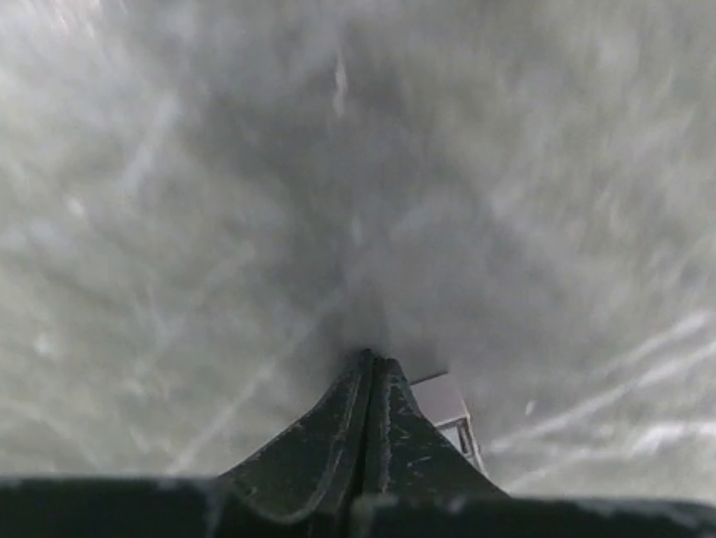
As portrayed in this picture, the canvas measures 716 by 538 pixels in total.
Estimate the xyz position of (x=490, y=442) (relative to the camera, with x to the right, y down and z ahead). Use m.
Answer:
(0.036, 0.048, 0.175)

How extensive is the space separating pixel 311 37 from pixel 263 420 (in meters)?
0.090

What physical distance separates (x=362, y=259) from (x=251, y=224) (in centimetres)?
2.4

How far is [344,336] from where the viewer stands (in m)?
0.146

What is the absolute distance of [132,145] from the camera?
0.114 m

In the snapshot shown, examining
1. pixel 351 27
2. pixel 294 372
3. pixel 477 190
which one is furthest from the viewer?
pixel 294 372

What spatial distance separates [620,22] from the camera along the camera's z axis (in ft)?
0.373

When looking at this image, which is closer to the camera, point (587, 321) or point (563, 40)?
point (563, 40)

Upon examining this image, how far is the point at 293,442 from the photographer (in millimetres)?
92

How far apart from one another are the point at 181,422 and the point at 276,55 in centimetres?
8.8

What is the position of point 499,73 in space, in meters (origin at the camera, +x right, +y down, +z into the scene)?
(0.025, -0.035, 0.116)

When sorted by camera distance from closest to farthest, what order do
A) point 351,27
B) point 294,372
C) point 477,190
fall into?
point 351,27 → point 477,190 → point 294,372

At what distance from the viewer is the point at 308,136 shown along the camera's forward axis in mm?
118

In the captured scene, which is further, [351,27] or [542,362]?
[542,362]

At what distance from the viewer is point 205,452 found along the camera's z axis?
0.524ft

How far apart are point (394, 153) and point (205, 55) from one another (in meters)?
0.037

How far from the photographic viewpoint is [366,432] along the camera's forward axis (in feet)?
0.322

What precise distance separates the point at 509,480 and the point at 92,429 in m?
0.114

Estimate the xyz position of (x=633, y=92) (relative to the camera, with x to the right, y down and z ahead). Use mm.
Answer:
(53, -34, 122)

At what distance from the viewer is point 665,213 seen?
13.9cm

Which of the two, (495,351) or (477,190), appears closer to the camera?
(477,190)

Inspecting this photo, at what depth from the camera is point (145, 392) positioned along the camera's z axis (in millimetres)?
146

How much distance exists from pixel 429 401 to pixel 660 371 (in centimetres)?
6.5
